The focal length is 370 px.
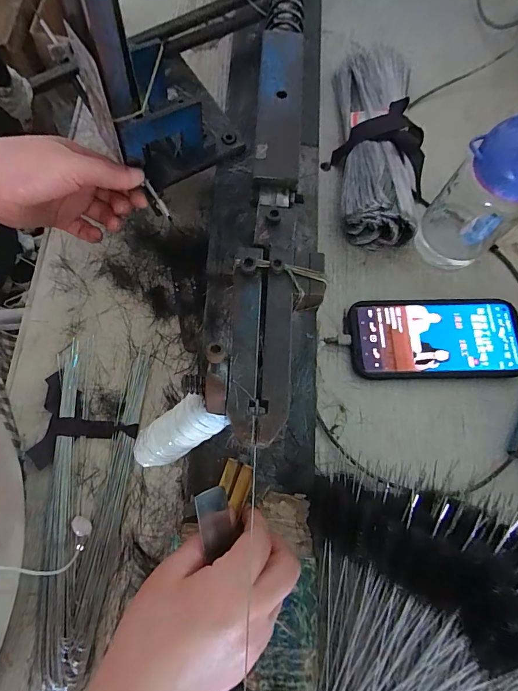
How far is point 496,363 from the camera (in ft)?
1.195

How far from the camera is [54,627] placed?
10.99 inches

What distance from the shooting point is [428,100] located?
483 mm

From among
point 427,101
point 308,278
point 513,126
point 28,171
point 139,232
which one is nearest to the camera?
point 308,278

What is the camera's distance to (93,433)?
1.087 feet

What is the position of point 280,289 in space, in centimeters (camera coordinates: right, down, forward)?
(1.2, -3.2, 21.9)

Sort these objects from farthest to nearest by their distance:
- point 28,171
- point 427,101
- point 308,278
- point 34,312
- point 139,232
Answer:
1. point 427,101
2. point 139,232
3. point 34,312
4. point 28,171
5. point 308,278

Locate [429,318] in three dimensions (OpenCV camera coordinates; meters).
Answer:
(0.166, -0.025, 0.377)

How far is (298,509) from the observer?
281mm

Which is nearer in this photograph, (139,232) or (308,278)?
(308,278)

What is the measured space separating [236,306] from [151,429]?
10.3 cm

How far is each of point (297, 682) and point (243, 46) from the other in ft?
1.951

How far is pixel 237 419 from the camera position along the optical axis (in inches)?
7.56

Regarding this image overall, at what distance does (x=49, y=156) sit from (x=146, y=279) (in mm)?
136

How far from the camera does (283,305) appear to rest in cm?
21.5

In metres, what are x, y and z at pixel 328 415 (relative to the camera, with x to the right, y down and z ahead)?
(0.064, 0.066, 0.351)

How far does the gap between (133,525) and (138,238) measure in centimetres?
28.6

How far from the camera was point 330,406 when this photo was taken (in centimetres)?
35.5

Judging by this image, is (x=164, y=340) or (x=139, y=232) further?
(x=139, y=232)

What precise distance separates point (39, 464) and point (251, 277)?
253 mm

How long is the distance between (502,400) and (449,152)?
0.328 meters

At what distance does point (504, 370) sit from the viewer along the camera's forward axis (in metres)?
0.362

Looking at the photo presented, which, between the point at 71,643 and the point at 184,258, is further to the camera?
the point at 184,258
